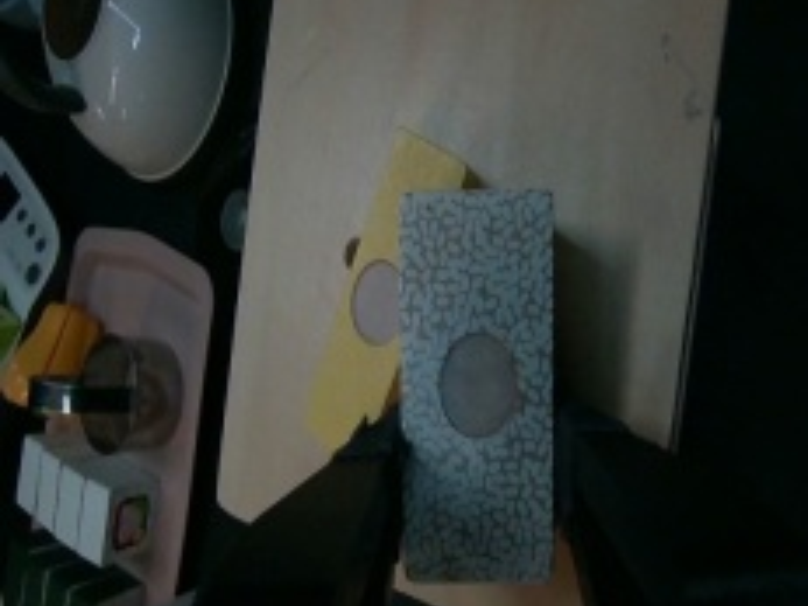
Planning a pinch grasp: is the rice packet at (477, 369) narrower than the 50 millimetres finger gap? (yes/no)
=> yes
Please tell me whether the rice packet at (477, 369) or the drawer at (645, 124) is farther from the camera.
=> Probably the drawer.
